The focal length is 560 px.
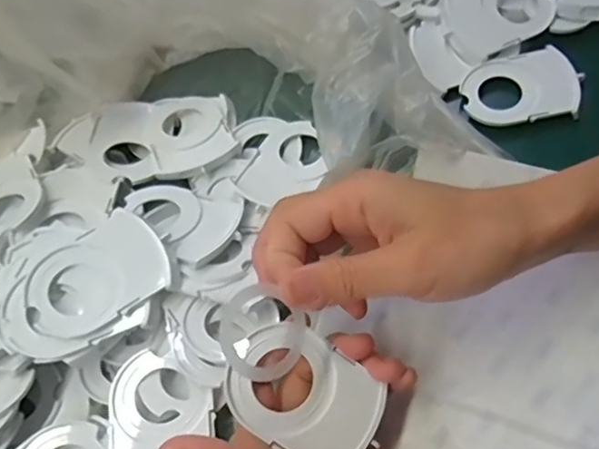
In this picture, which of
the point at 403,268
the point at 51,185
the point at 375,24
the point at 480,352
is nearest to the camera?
the point at 403,268

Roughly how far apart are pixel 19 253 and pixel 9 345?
0.056 metres

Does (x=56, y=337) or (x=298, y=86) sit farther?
(x=298, y=86)

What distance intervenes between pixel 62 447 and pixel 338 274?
0.197 metres

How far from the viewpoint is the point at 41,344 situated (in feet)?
1.045

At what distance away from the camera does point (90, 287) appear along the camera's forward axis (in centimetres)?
33.0

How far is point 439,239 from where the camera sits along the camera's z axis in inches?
9.04

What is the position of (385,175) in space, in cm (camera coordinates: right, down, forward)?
(4.0, -2.1, 25.0)

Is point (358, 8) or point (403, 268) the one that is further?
point (358, 8)

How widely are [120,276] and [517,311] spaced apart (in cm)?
22.3

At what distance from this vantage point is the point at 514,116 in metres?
0.363

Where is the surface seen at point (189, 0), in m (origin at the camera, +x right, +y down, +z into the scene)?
(-0.066, -0.140, 0.375)

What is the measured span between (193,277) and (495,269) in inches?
7.04

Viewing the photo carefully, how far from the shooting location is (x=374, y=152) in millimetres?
337

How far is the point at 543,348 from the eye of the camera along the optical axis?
29.1 cm

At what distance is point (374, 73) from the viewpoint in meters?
0.340

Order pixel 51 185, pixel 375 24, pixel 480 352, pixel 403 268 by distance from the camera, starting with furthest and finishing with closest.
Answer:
pixel 51 185
pixel 375 24
pixel 480 352
pixel 403 268

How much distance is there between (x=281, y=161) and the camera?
38.2 cm

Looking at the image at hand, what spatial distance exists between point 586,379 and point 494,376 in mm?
48

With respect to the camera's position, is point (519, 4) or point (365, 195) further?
point (519, 4)

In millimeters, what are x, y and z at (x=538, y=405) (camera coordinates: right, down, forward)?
(128, 96, 281)

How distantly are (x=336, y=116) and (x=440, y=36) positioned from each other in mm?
122

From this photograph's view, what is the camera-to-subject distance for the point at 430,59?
409mm
